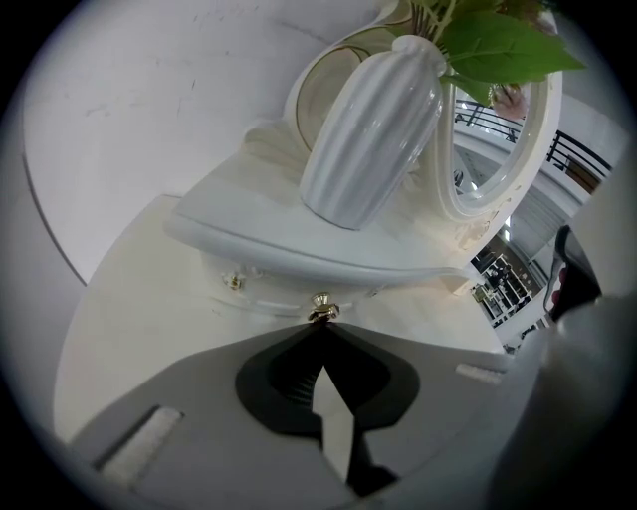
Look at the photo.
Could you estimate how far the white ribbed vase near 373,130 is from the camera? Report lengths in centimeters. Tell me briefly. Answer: Roughly 6.0cm from the viewpoint.
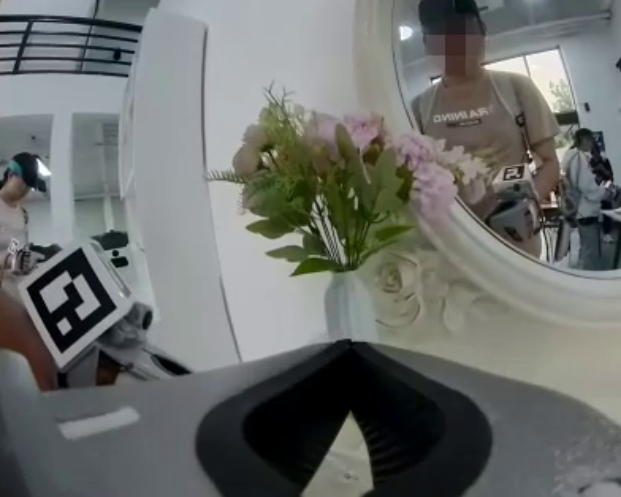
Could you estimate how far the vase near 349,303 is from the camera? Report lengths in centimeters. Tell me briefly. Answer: Roughly 25.8cm from the viewpoint.
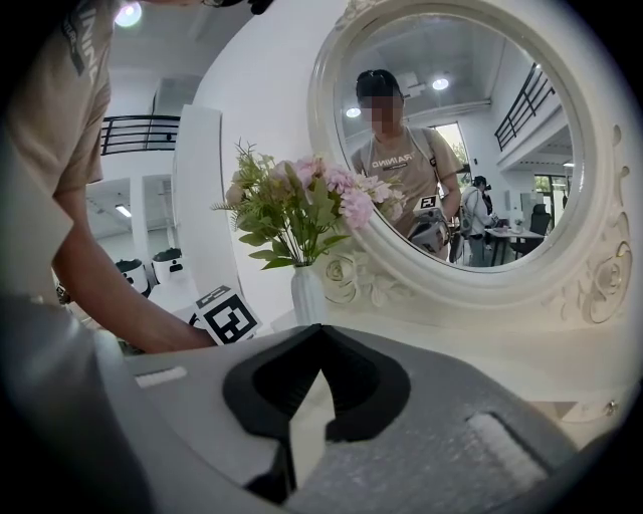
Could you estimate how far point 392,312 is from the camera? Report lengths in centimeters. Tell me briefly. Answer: Roughly 25.3cm from the viewpoint.
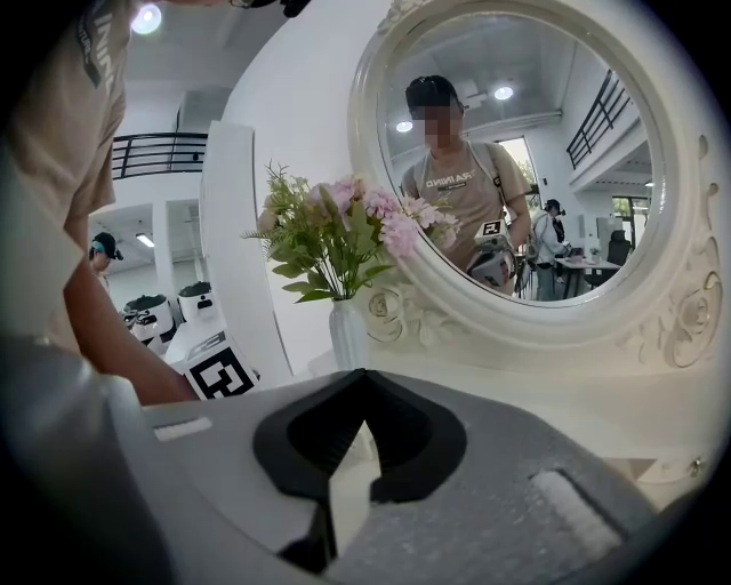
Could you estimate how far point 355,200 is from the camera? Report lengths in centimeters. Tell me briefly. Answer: Roughly 18.6cm from the viewpoint.
